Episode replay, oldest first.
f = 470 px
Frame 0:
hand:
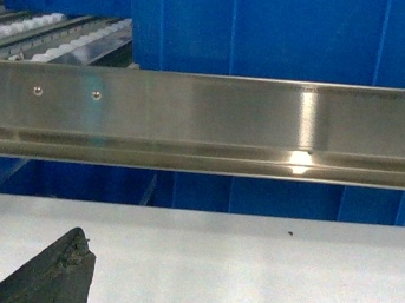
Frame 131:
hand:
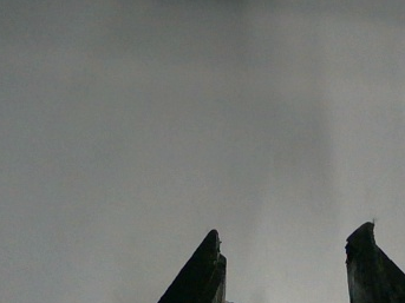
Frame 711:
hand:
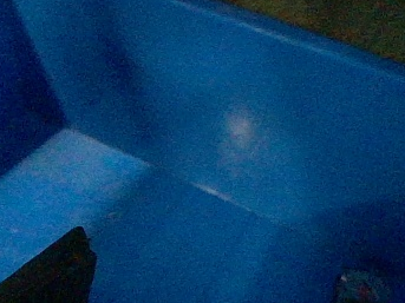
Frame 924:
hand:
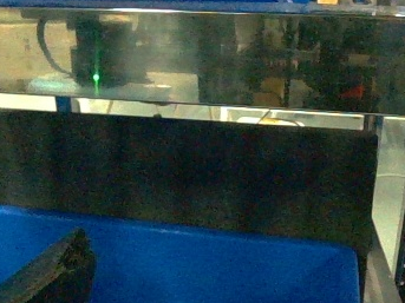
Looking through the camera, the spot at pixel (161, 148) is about fifty-two centimetres away.
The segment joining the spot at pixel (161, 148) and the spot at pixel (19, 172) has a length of eighteen centimetres.
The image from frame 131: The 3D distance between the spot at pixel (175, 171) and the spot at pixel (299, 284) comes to eight centimetres.
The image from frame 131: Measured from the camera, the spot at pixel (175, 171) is twenty-two centimetres away.
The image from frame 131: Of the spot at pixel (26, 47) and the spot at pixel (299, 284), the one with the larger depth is the spot at pixel (26, 47).
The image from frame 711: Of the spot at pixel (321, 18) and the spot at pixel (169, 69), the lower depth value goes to the spot at pixel (321, 18).
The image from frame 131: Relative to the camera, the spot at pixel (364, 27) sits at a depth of twenty-six centimetres.
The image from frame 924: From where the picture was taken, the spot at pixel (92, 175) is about fifty-four centimetres away.
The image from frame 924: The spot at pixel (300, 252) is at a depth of forty-eight centimetres.
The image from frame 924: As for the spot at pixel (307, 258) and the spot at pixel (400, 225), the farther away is the spot at pixel (400, 225).
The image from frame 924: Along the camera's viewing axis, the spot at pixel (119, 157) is fifty-three centimetres out.
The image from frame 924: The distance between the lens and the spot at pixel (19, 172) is fifty-seven centimetres.
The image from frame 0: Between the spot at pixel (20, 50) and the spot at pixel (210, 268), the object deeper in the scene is the spot at pixel (20, 50).
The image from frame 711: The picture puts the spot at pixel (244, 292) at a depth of thirty-five centimetres.
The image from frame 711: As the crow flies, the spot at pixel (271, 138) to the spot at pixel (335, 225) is nine centimetres.
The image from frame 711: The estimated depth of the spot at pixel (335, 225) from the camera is thirty-six centimetres.
